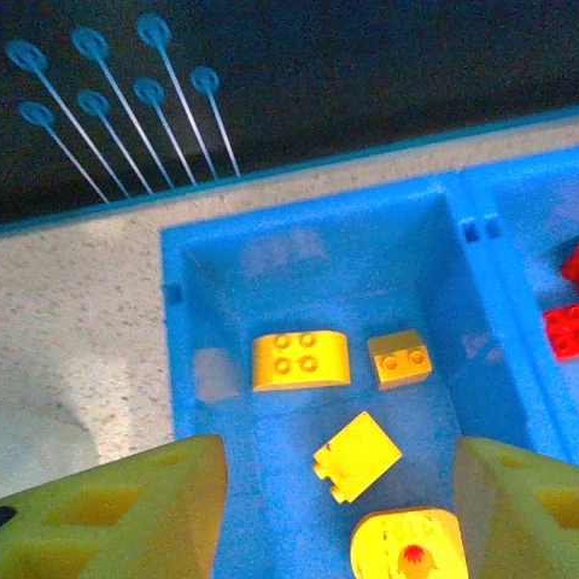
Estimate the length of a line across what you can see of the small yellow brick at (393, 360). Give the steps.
Physical size ≈ 3.2 cm
Endpoints: (374, 365), (427, 352)
Size in pixels = sqrt((427 - 374)^2 + (365 - 352)^2) = 55 px
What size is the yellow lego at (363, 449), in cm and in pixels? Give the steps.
Physical size ≈ 3.9 cm
Endpoints: (330, 479), (384, 432)
Size in pixels = sqrt((384 - 330)^2 + (479 - 432)^2) = 72 px
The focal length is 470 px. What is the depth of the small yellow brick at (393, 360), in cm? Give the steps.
Depth = focal length * physical size / size in pixels = 470 * 3.2 / 55 = 27.3 cm
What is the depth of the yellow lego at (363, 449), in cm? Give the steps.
Depth = focal length * physical size / size in pixels = 470 * 3.9 / 72 = 25.5 cm
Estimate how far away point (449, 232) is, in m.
0.235
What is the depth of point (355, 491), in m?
0.252
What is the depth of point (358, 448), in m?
0.259
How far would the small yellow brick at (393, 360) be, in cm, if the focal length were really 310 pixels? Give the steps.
Depth = focal length * physical size / size in pixels = 310 * 3.2 / 55 = 18.0 cm
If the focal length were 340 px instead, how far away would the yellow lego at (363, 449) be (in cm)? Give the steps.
Depth = focal length * physical size / size in pixels = 340 * 3.9 / 72 = 18.4 cm
